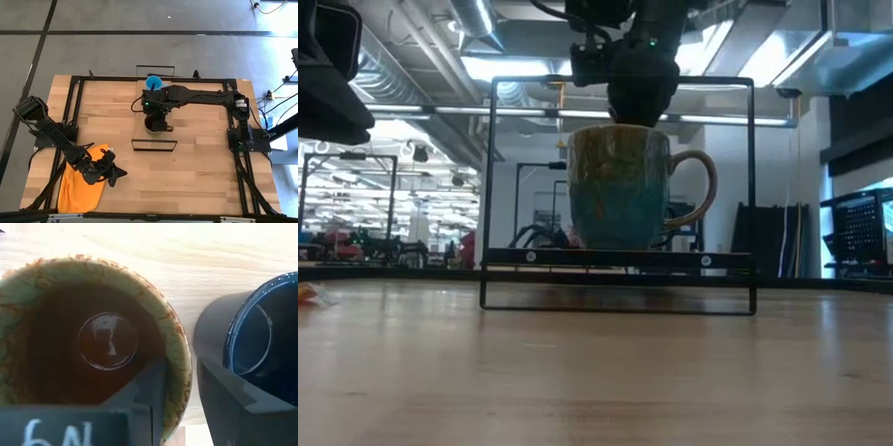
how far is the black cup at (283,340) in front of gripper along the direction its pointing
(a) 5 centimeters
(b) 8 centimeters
b
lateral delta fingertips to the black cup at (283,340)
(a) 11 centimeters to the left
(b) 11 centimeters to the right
b
